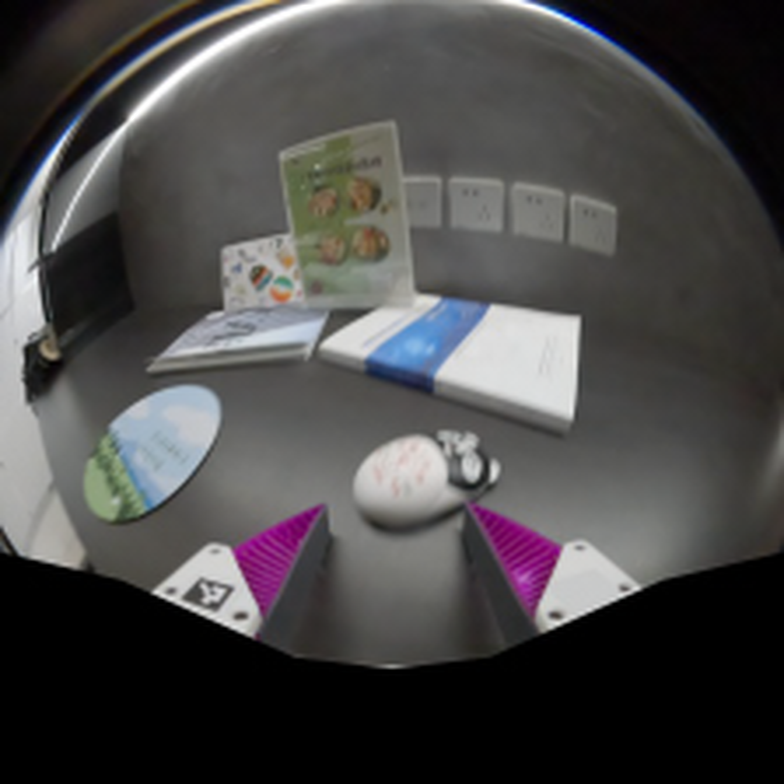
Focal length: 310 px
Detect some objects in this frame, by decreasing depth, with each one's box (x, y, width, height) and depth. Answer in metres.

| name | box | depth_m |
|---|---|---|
| small patterned card | [220, 234, 84, 78] | 0.561 |
| white book | [147, 308, 182, 66] | 0.445 |
| white wall socket | [406, 175, 35, 53] | 0.430 |
| white wall socket | [448, 178, 56, 53] | 0.417 |
| white wall socket | [511, 182, 56, 60] | 0.390 |
| white wall socket | [570, 196, 46, 60] | 0.363 |
| white book | [318, 294, 263, 136] | 0.332 |
| white computer mouse | [354, 430, 146, 98] | 0.193 |

